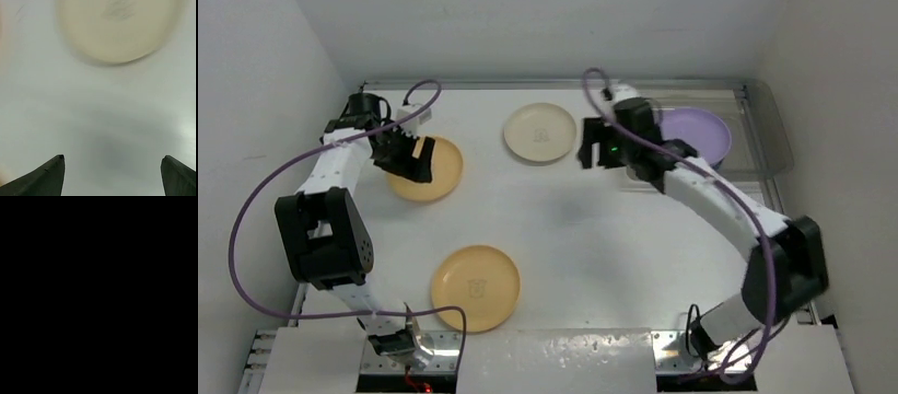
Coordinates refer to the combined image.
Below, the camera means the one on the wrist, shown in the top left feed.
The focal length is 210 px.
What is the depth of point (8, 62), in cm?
37.5
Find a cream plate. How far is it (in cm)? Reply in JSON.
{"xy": [118, 26], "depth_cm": 33.0}
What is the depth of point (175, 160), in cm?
12.9
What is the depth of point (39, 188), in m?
0.10
